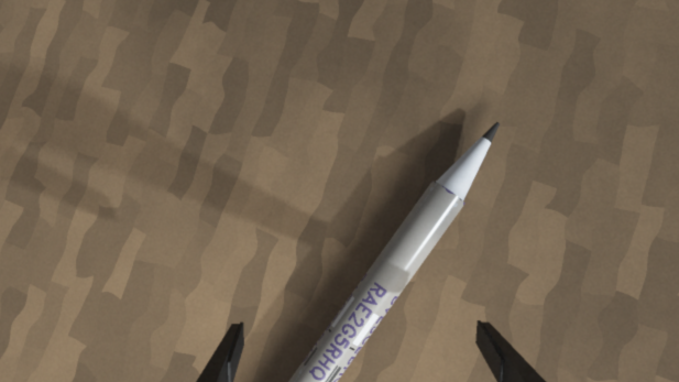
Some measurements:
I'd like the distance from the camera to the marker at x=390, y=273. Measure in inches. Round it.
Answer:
6 in
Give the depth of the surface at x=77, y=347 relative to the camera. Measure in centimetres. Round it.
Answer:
19 cm
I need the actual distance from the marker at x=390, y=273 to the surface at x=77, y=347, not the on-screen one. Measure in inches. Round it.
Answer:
5 in
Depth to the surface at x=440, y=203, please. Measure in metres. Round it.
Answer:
0.16 m
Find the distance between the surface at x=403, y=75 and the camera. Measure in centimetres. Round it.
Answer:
18 cm
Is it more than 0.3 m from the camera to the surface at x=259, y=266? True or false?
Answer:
false
